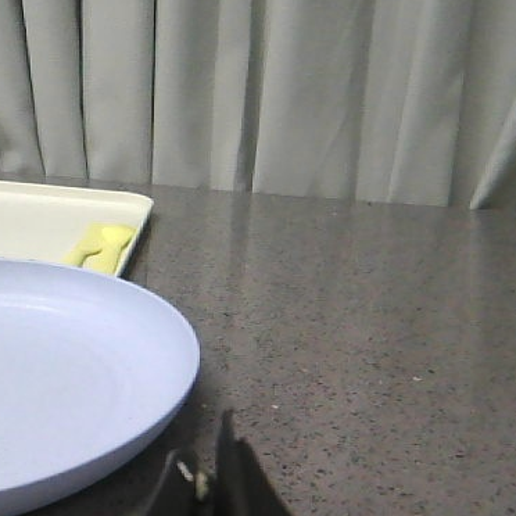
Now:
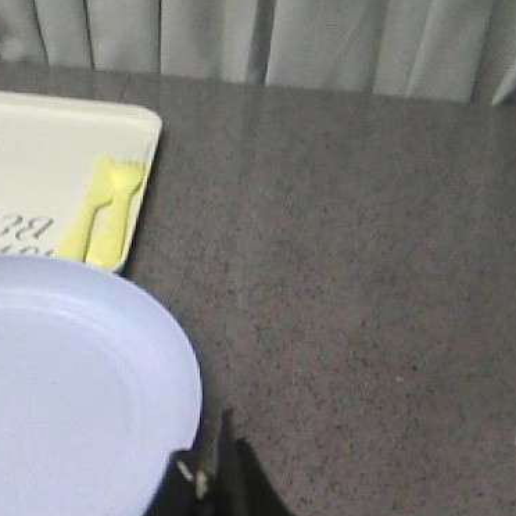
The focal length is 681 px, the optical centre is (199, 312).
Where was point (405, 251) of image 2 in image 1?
[405, 292]
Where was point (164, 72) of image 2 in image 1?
[155, 182]
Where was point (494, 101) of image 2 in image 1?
[472, 205]
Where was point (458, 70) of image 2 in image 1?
[434, 174]
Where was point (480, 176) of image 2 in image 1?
[470, 249]
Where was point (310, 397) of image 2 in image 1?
[319, 390]
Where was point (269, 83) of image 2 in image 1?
[256, 191]
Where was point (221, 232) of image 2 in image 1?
[214, 275]
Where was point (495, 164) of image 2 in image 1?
[483, 242]
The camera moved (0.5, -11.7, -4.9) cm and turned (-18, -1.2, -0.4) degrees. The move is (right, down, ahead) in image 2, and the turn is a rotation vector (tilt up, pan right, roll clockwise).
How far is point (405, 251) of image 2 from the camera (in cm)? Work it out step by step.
In image 1: (405, 292)
Lens distortion: small
With the camera's turn undone = (405, 292) rotated by (18, 1.2, 0.4) degrees = (435, 69)
Disparity in y = 69 - 251 = -182 px
Pixels from centre = 69 - 312 = -243 px
Depth = (focal length * move down - pixels from centre * move ahead) / disparity = (681 * (-11.7) - (-243) * (-4.9)) / (-182) = (-7967.7 - 1190.7) / (-182) = -9158.4 / (-182) = 50.3 cm
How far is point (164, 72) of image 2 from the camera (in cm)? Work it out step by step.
In image 1: (155, 182)
Lens distortion: small
With the camera's turn undone = (155, 182) rotated by (18, 1.2, 0.4) degrees = (167, -62)
Disparity in y = -62 - 72 = -134 px
Pixels from centre = -62 - 312 = -374 px
Depth = (focal length * move down - pixels from centre * move ahead) / disparity = (681 * (-11.7) - (-374) * (-4.9)) / (-134) = (-7967.7 - 1832.6) / (-134) = -9800.3 / (-134) = 73.1 cm
